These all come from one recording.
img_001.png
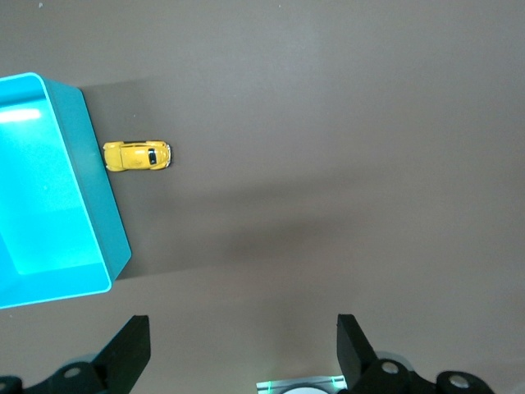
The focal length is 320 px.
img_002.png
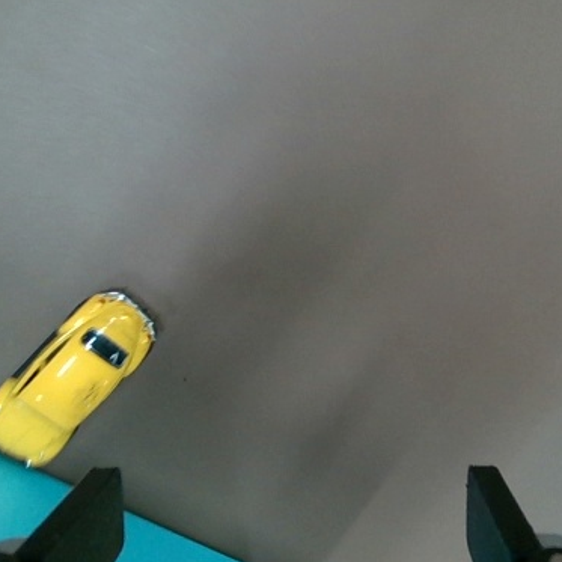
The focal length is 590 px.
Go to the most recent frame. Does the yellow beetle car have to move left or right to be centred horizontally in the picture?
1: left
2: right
2

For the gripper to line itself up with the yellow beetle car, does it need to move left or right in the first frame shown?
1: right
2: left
2

